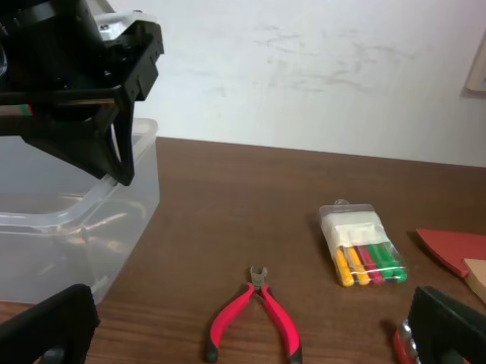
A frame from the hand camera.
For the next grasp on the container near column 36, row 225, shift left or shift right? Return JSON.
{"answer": "left"}
